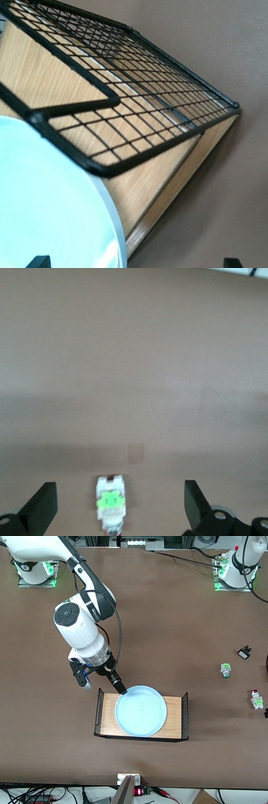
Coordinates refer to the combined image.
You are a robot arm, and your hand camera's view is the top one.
Centering the tool tip on the plate @ [21, 210] calls for a sideways translation of 9.6 centimetres left.
Aiming the end effector at the plate @ [21, 210] requires, in the camera image, a move up.
